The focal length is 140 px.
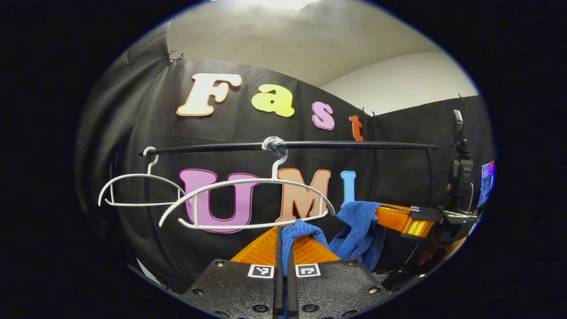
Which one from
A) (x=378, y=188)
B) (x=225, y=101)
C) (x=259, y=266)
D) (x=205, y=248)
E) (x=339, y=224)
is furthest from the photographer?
(x=378, y=188)

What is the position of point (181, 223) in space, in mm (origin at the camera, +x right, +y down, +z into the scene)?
(-150, 105, 155)

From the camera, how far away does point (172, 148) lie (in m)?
0.276

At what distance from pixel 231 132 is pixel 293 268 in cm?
59.2

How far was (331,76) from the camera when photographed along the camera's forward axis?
162.2 centimetres

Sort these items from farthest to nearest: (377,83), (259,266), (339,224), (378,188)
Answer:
(377,83)
(378,188)
(339,224)
(259,266)

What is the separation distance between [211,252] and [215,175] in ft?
1.286

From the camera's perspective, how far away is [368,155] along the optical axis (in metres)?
0.964

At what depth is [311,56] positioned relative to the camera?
126.5cm

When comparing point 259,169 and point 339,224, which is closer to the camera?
point 259,169

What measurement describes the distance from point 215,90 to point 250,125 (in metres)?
0.276

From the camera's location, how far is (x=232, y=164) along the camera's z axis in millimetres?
552

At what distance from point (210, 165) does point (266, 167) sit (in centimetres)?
24.2

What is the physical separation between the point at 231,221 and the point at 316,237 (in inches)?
19.27

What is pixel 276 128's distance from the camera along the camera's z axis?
669 millimetres

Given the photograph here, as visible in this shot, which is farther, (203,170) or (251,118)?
(251,118)

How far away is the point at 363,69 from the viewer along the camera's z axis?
1.347 meters

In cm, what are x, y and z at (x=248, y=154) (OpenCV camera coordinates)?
(-13.7, -3.2, 58.6)

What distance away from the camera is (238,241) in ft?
1.626

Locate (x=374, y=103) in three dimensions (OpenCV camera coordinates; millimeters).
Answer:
(1096, -784, 1278)

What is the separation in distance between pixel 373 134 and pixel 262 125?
101.5cm

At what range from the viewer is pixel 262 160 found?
610 mm

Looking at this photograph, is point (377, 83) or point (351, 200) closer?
point (351, 200)
